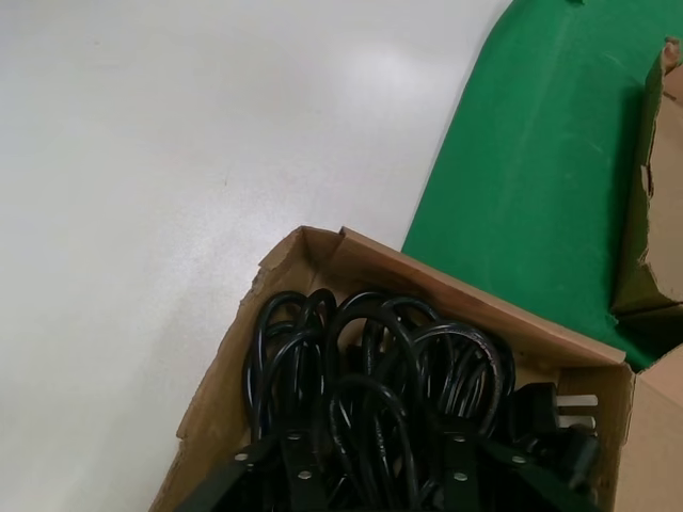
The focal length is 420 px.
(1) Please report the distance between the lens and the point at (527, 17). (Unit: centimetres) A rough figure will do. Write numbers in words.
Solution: thirty-six centimetres
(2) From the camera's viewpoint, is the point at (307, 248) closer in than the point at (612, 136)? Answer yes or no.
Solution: yes
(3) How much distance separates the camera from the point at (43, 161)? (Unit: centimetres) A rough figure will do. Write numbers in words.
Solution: twenty-five centimetres
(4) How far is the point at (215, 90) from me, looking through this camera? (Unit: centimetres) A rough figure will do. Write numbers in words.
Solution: twenty-nine centimetres
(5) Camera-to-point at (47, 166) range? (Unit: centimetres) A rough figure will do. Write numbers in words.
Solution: twenty-five centimetres
